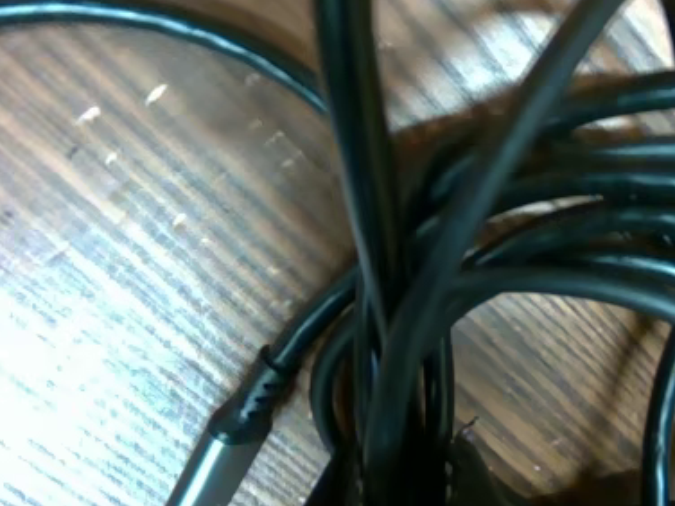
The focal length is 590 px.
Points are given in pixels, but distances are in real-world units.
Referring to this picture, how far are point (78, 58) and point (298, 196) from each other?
0.126 feet

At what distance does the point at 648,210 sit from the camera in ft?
0.258

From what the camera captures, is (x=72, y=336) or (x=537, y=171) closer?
(x=537, y=171)

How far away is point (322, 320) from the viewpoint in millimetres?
100

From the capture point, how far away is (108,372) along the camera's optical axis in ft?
0.348

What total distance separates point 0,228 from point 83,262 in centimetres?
1.3

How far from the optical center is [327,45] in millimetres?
73

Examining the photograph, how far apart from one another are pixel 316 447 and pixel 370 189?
5.6 cm

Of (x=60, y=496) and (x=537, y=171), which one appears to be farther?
(x=60, y=496)

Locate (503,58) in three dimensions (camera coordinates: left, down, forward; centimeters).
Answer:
(-2.7, -3.2, 9.3)

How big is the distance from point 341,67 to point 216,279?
0.147ft

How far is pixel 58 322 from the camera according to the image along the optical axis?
0.342 ft

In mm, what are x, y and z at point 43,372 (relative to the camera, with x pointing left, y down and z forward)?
(49, 20, 106)

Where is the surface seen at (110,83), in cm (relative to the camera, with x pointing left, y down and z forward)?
(3.4, -2.6, 9.5)

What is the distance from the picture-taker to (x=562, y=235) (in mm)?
83

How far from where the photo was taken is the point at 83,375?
106mm

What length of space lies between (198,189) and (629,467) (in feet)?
0.321

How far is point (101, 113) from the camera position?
0.096 meters

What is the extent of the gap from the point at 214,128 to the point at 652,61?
73mm

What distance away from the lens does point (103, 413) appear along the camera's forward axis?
108 mm
